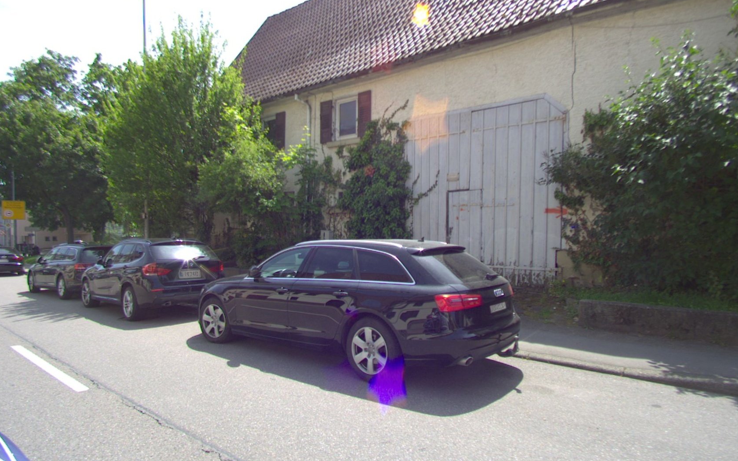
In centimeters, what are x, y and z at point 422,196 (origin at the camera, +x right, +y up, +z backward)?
(125, 79, -1046)

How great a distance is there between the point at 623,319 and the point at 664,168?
206 centimetres

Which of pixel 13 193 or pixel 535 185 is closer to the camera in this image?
pixel 535 185

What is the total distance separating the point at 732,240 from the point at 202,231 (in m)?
13.5

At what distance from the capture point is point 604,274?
807 cm

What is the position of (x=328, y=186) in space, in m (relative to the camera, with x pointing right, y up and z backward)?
(-1.15, 1.21, -12.32)

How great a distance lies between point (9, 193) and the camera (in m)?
37.8

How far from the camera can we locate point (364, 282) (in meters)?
4.66

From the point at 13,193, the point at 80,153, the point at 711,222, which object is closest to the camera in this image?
the point at 711,222

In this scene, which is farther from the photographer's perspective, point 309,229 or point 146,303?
point 309,229

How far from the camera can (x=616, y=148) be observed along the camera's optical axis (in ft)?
25.9

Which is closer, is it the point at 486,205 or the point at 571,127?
the point at 571,127

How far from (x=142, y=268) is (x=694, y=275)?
889 centimetres

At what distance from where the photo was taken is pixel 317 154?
12669 millimetres

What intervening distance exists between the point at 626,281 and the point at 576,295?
887 millimetres

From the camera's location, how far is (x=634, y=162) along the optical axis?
279 inches

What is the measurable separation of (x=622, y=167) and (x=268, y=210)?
769 cm

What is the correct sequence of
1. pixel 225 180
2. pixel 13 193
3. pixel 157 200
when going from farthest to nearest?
pixel 13 193
pixel 157 200
pixel 225 180

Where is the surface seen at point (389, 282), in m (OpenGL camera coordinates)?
(0.21, -0.52, -4.48)

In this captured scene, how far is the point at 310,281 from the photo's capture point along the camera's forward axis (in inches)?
199

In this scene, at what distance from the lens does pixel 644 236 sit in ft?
21.0

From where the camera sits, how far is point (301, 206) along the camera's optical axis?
13024 millimetres

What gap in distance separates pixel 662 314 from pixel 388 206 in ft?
19.6
